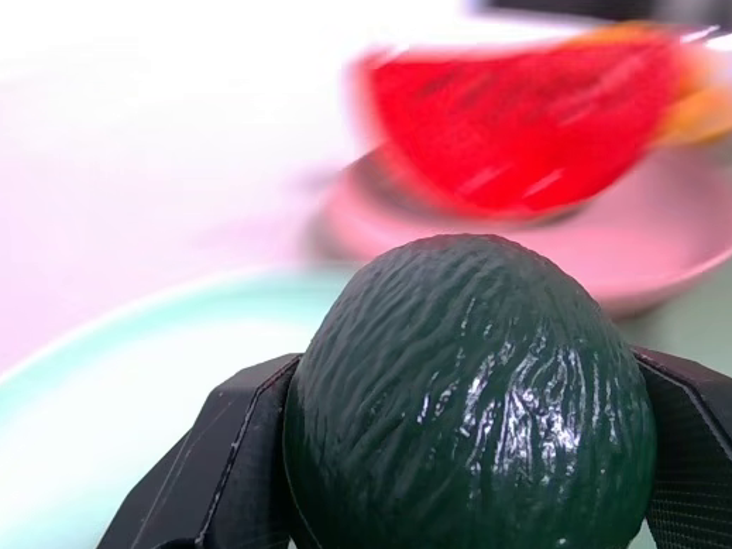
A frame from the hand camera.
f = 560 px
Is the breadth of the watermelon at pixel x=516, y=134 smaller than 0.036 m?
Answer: no
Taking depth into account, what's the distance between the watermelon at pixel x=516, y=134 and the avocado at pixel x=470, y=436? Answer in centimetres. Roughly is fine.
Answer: 23 cm
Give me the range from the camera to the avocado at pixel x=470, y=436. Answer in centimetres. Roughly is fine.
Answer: 6 cm
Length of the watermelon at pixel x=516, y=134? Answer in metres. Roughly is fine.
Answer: 0.13 m
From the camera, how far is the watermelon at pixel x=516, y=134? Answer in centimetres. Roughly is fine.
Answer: 26 cm
